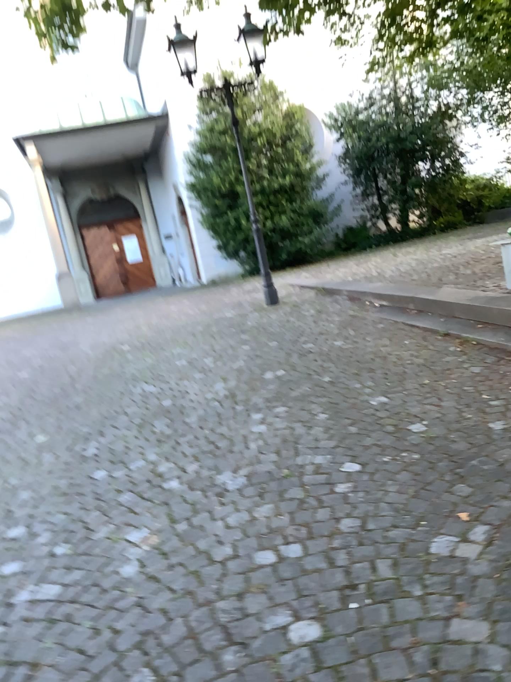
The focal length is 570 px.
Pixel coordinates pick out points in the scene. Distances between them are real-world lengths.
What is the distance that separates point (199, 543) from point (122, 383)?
2836mm

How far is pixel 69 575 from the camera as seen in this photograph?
7.54ft

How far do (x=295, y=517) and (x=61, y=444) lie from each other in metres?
2.02

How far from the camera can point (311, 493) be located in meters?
2.56

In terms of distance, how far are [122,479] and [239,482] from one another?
70cm

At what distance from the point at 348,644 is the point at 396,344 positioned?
10.6 ft

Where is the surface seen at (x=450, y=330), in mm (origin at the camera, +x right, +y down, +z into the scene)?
(1602, -26, 4668)

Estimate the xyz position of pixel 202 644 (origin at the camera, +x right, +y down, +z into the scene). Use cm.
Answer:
(-16, 97, 178)

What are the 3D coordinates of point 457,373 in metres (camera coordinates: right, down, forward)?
(1.34, 0.26, 3.74)

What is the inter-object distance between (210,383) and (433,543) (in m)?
2.67

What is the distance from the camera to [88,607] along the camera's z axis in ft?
6.83

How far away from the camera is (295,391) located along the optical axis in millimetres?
3961

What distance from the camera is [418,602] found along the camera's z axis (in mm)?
1774

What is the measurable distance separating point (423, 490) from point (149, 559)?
3.83 feet

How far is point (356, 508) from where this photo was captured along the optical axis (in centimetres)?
236

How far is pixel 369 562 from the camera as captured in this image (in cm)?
201

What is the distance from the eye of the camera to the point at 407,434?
9.80 ft

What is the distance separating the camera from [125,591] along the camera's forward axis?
2.12m
